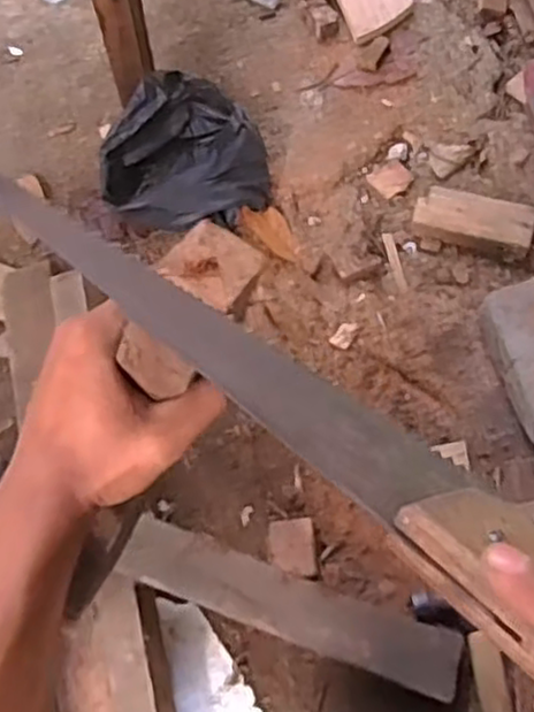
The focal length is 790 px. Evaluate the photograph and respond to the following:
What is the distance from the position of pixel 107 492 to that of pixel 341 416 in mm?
140

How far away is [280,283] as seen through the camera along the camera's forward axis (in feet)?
3.222

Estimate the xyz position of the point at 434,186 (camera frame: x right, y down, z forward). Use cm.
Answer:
(20.7, -20.9, 94.8)

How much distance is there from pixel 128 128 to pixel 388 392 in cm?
45.1

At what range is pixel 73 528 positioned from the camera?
1.261 feet

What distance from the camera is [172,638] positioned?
86.7 cm

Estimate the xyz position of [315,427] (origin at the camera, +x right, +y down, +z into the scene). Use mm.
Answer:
(18, 24, 290)

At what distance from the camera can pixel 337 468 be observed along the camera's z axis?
27.7 cm

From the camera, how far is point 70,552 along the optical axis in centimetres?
39.1

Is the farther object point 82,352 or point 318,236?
point 318,236

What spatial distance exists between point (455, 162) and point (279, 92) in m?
0.260

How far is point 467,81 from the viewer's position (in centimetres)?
103.6

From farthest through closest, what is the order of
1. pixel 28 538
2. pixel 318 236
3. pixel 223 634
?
1. pixel 318 236
2. pixel 223 634
3. pixel 28 538

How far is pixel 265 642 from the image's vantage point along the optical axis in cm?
85.4

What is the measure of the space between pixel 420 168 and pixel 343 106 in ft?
0.458

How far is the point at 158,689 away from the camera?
810 millimetres

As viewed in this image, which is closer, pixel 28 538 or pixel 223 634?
pixel 28 538

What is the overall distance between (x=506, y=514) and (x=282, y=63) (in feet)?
3.009

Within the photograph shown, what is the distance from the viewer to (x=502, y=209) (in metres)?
0.918

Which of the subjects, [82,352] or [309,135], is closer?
[82,352]

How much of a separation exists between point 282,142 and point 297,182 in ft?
0.209

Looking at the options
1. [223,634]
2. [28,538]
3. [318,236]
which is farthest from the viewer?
[318,236]

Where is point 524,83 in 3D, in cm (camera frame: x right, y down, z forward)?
(35.3, -37.2, 102.0)
